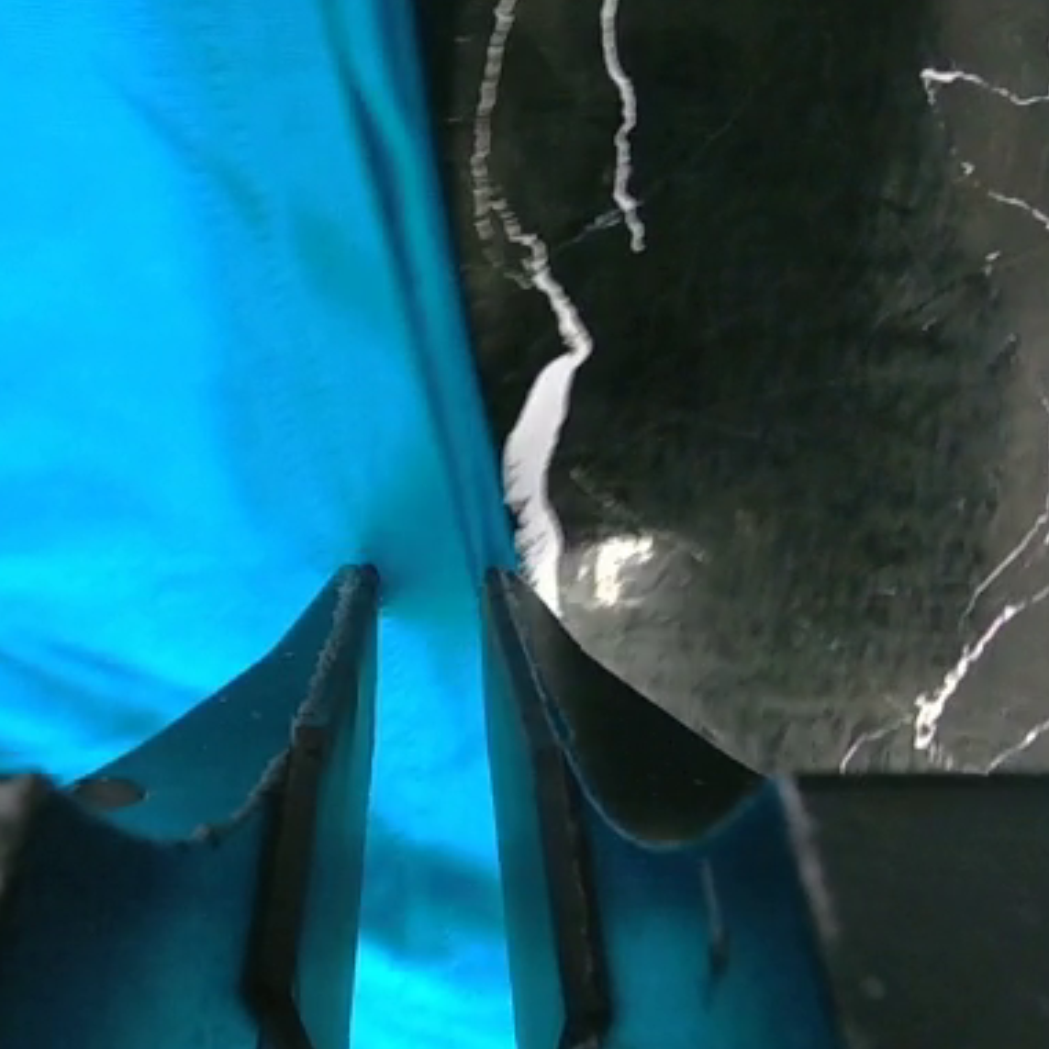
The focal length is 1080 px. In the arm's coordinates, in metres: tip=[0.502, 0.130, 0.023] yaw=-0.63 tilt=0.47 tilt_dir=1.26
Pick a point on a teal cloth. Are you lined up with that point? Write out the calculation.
Teal cloth: pixel (6, 326)
Where the gripper would land: (429, 583)
Offset right in the picture ≈ -0.056 m
Offset up in the picture ≈ 0.036 m
Picture right, in the arm's axes = (cos(yaw), sin(yaw)) = (cos(-0.63), sin(-0.63)) = (0.808, -0.589)
Picture up, in the arm's axes = (-sin(yaw), cos(yaw)) = (0.589, 0.808)
Move = offset right × picture right + offset up × picture up = -0.056 × (0.808, -0.589) + 0.036 × (0.589, 0.808) = (-0.024, 0.062) m
Target = tip + move = (0.502, 0.130) + (-0.024, 0.062) = (0.478, 0.192) m
Distance to move = √((-0.024)² + 0.062²) = 0.066 m
Lined up (within 0.02 m)? 0.066 ≥ 0.02, so no
